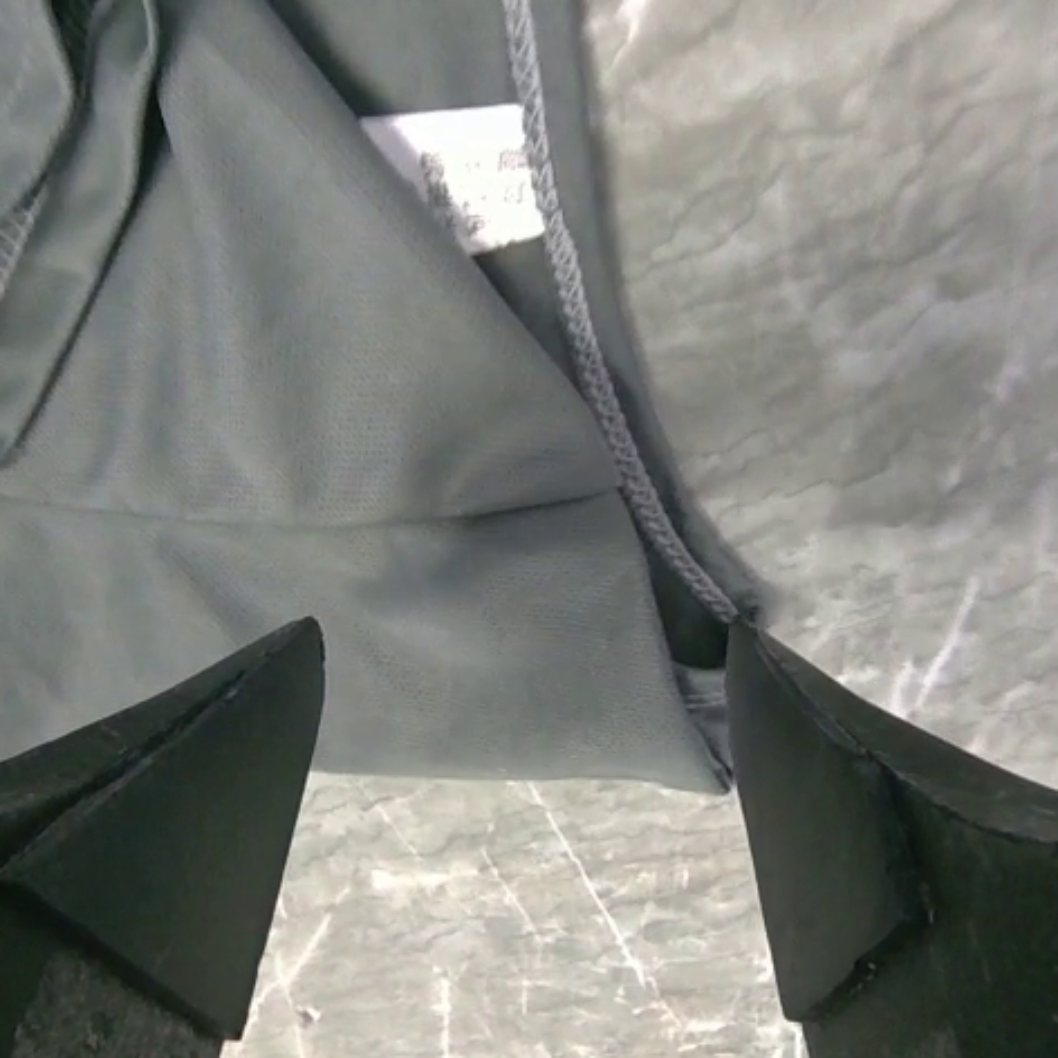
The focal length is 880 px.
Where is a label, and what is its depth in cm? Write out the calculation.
Position in the image: (460, 155)
Edges: (440, 110), (467, 251)
Span in pixels = √((467 - 440)² + (251 - 110)²) = 144 px
Actual span ≈ 2.3 cm
Distance = focal length · actual span / span in pixels = 880 · 2.3 / 144 = 14.1 cm
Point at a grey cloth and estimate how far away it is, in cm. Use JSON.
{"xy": [207, 402], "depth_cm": 17.6}
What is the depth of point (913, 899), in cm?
7.0
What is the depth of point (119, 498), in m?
0.191
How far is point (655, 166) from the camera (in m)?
0.141
